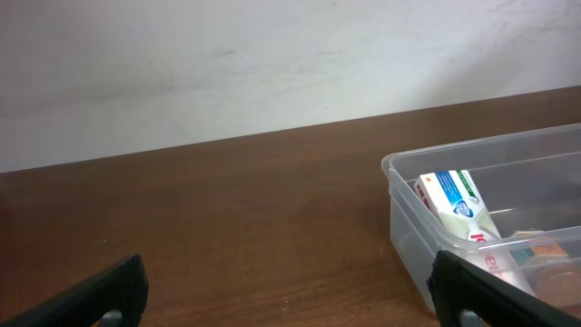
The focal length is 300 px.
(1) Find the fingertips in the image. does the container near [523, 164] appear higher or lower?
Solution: higher
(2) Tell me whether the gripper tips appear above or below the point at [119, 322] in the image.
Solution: above
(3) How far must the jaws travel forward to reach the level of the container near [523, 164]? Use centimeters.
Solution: 21.4 cm
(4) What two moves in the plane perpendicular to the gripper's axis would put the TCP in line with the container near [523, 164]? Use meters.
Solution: 0.252 m right, 0.068 m down
